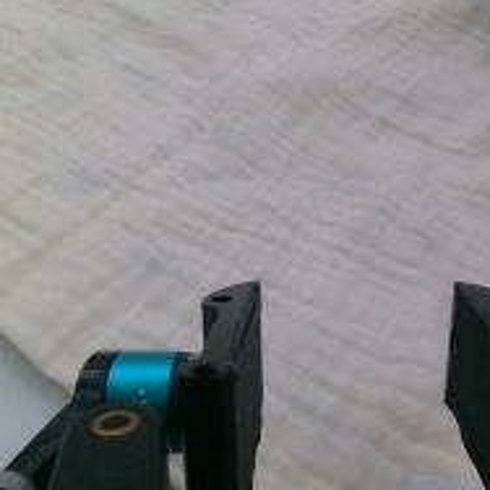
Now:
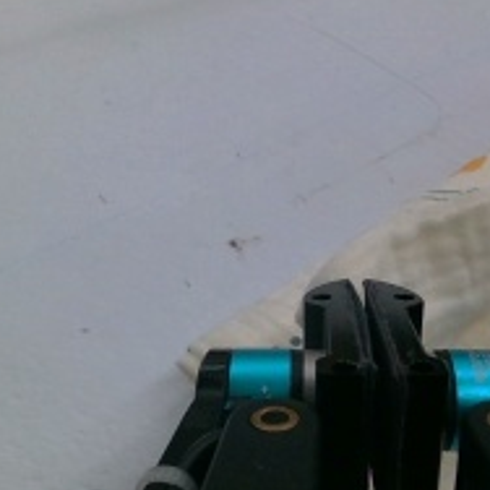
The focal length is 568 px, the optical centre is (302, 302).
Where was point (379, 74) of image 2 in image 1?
out of view
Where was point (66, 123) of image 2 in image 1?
out of view
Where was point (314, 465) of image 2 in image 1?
on the gripper
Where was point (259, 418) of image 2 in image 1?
on the gripper
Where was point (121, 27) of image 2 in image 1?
out of view
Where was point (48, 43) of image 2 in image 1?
out of view
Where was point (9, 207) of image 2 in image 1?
out of view
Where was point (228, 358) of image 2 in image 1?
on the gripper
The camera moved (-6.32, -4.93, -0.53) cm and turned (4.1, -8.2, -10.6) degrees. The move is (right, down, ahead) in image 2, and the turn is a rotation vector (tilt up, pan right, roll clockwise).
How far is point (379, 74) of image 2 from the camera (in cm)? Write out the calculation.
Same point in image 1: out of view, so can't triangulate
Estimated depth ≈ 33.1 cm
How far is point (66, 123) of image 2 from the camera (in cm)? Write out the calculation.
Same point in image 1: out of view, so can't triangulate
Estimated depth ≈ 25.7 cm
